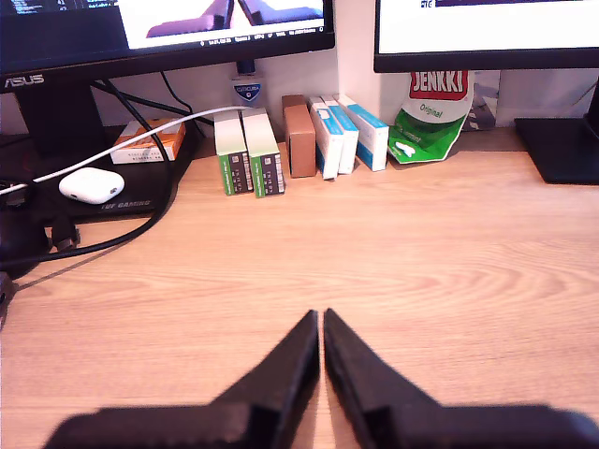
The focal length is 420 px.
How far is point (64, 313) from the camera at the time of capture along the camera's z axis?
1.065 ft

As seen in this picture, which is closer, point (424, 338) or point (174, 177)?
point (424, 338)

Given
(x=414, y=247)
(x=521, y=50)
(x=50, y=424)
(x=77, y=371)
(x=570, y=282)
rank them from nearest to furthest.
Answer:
(x=50, y=424) < (x=77, y=371) < (x=570, y=282) < (x=414, y=247) < (x=521, y=50)

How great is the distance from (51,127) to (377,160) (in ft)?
1.275

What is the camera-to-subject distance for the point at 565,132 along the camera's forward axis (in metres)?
0.531

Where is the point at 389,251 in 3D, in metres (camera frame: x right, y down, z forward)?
(0.069, 0.015, 0.363)

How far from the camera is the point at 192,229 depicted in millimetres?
413

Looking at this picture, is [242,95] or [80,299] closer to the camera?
[80,299]

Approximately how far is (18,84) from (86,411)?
0.323 metres

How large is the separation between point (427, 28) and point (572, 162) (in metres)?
0.216

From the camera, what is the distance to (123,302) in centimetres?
33.1

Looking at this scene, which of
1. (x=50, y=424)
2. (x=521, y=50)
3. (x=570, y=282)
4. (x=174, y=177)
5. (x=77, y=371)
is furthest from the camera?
(x=174, y=177)

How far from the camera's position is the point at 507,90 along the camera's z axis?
1.848 feet

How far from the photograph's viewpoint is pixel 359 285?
12.96 inches

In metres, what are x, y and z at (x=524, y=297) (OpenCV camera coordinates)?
(0.154, 0.047, 0.306)

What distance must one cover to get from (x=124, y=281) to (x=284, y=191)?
187 millimetres

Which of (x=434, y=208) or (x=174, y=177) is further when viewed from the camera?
(x=174, y=177)

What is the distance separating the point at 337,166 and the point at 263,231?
13.0 centimetres

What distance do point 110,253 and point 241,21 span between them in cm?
27.3

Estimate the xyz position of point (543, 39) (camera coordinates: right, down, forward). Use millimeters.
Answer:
(222, -185, 405)

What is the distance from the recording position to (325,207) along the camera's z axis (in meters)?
0.433

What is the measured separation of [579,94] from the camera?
1.822 feet

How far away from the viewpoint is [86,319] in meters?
0.317
